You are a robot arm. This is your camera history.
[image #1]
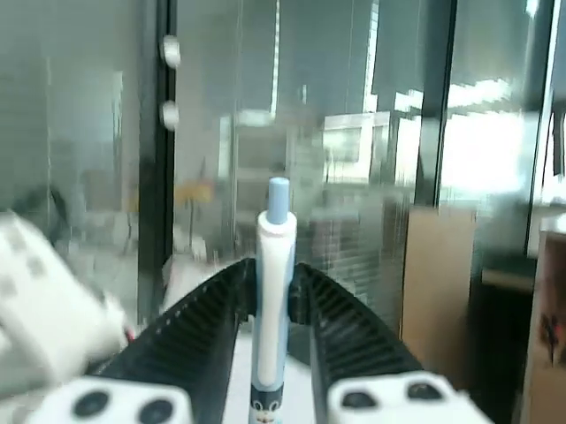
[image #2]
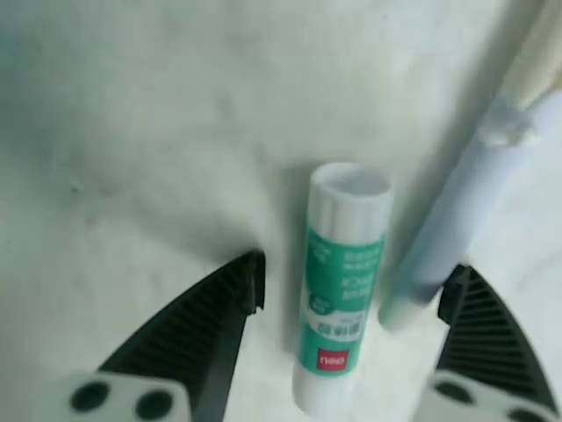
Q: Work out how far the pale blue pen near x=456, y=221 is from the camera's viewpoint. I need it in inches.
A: Approximately 4.5 inches
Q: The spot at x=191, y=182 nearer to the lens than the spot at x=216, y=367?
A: No
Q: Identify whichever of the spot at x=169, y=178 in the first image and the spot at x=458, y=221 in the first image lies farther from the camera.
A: The spot at x=458, y=221 in the first image
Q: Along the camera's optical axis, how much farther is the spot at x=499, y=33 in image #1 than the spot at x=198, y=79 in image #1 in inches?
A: Approximately 32.0 inches
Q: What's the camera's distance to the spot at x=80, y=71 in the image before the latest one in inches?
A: Approximately 25.0 inches
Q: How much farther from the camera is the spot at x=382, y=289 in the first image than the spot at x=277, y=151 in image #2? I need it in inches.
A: 44.0 inches
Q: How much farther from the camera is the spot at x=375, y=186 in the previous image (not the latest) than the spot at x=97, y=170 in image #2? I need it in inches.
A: 41.0 inches
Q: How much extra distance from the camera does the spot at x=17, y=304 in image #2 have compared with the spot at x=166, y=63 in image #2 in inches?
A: Approximately 1.7 inches
